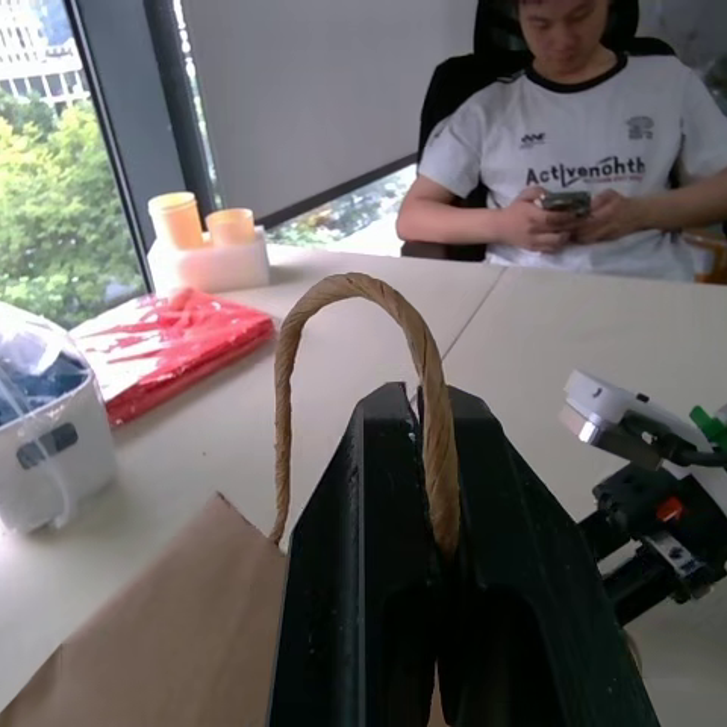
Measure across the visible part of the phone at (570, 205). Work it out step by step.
Physical span ≈ 7.2 cm
Opposite edges: (541, 205), (589, 205)
Span in the image = 589 - 541 = 48 px
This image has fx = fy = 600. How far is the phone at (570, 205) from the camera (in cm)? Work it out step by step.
Distance = focal length × physical span / span in the image = 600 × 7.2 / 48 = 90.0 cm
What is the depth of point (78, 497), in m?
0.415
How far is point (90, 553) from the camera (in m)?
0.385
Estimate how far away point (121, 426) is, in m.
0.508
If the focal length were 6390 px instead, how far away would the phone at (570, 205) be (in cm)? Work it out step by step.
Distance = focal length × physical span / span in the image = 6390 × 7.2 / 48 = 958.5 cm
